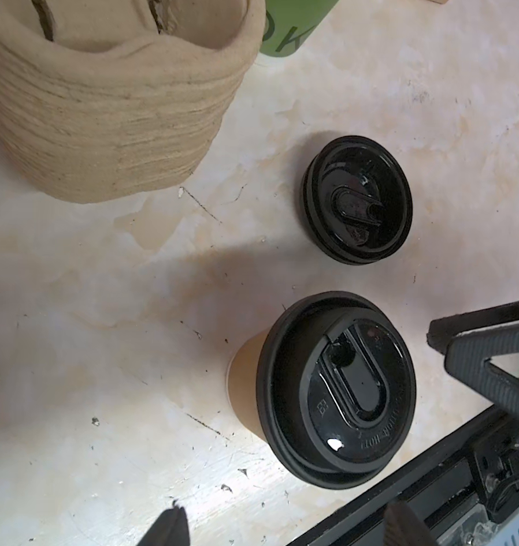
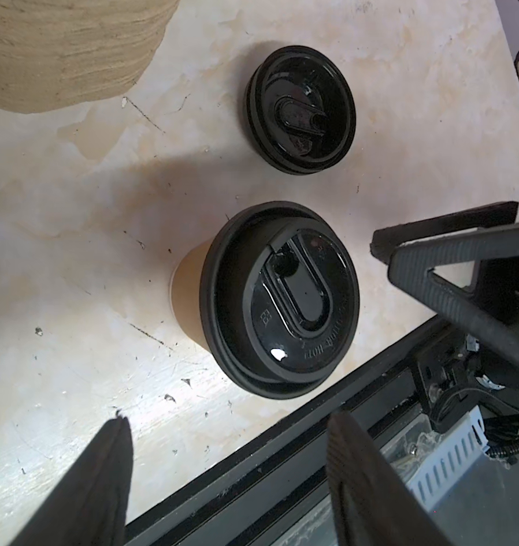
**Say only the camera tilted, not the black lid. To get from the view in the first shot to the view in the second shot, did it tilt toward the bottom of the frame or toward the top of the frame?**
toward the bottom of the frame

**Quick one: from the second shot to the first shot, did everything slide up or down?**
down

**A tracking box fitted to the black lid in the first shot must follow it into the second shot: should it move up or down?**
up

